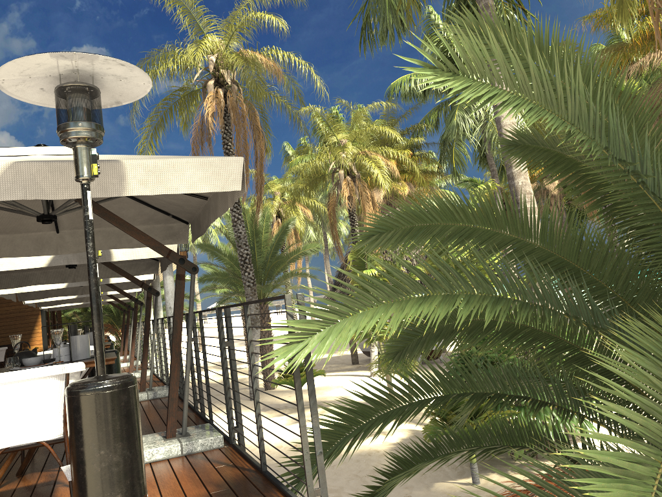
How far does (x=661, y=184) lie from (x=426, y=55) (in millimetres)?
1373

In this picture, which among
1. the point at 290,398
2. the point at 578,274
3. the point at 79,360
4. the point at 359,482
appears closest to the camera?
the point at 578,274

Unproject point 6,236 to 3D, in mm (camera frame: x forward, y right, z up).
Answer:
(5100, -2884, 9)

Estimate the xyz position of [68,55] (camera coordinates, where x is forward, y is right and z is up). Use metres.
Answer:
(2.52, -1.16, 0.80)

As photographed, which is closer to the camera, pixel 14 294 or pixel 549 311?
pixel 549 311

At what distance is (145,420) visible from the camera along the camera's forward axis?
5.62 m

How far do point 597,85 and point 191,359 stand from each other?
171 inches

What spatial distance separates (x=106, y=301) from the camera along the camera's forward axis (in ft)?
54.9

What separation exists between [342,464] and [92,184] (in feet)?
25.4

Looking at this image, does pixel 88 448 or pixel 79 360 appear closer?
pixel 88 448

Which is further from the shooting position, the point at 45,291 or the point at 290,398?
the point at 290,398

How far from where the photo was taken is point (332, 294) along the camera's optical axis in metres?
2.63

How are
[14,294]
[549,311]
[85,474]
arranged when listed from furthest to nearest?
[14,294]
[549,311]
[85,474]

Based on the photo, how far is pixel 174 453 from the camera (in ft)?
13.0

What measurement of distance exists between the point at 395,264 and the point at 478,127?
1476cm

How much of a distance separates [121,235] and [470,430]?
3.62m

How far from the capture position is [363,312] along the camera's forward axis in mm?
2611

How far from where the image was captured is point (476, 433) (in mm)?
3646

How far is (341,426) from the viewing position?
3228 millimetres

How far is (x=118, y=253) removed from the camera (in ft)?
20.8

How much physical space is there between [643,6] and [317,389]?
14.1m

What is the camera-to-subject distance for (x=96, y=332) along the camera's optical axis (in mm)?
2638

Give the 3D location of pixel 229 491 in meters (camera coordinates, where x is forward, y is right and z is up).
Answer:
(3.06, -0.54, -1.36)
